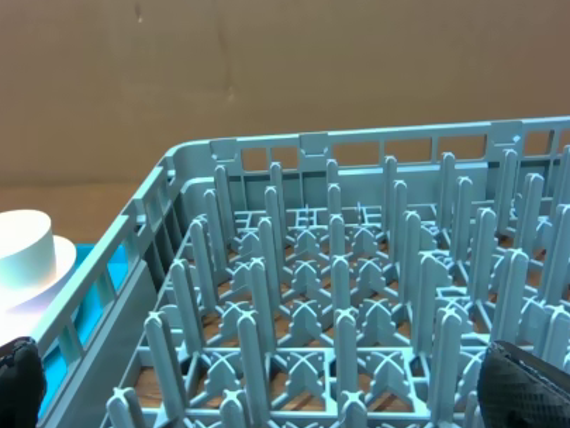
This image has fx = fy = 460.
Which is more close to camera, the spot at 111,237 or the spot at 209,107? Answer in a sentence.
The spot at 111,237 is closest.
Camera-to-spot at 19,349 range? Tell me briefly.
About 85 millimetres.
Find the depth of the spot at 330,199. Answer in a sentence.
That's 463 millimetres.
